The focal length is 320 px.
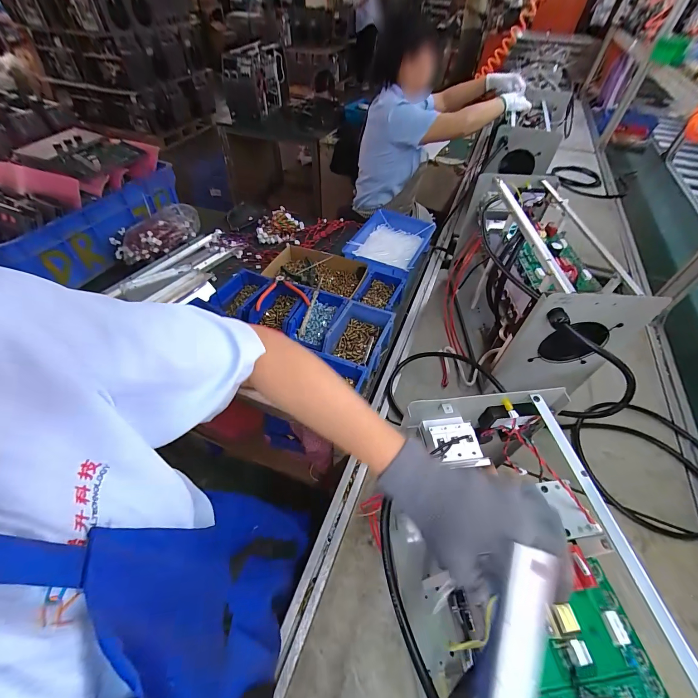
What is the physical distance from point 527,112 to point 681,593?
1.47m

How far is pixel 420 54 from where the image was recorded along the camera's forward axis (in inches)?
38.55

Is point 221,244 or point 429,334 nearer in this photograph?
point 429,334

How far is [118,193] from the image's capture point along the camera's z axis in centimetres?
103.2

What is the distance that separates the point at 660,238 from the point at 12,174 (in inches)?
86.40

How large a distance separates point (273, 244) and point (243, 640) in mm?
991

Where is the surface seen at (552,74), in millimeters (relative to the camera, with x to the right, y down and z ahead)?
(1028, -1387, 1619)

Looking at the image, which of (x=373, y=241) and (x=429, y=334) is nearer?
(x=429, y=334)

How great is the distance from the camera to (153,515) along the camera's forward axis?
22.6 cm

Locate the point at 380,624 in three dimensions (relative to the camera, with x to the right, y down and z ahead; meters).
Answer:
(0.047, 0.414, 0.482)

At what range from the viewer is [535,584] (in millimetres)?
139

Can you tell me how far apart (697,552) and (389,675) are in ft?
1.86

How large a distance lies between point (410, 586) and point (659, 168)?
221.8 centimetres

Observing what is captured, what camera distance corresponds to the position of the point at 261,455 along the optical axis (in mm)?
986

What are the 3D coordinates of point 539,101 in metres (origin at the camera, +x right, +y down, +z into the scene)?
(0.761, -0.989, 1.281)

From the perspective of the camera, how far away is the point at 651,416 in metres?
0.70

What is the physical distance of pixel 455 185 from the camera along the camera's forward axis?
163.8cm

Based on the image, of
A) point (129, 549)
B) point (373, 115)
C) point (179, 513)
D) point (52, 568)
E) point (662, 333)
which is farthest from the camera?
point (373, 115)

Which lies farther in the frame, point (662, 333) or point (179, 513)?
point (662, 333)

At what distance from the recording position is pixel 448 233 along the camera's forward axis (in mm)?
1177

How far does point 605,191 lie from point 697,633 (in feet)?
5.26

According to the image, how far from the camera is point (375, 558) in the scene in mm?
537

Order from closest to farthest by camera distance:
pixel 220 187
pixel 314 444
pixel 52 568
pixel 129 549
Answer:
pixel 52 568
pixel 129 549
pixel 314 444
pixel 220 187
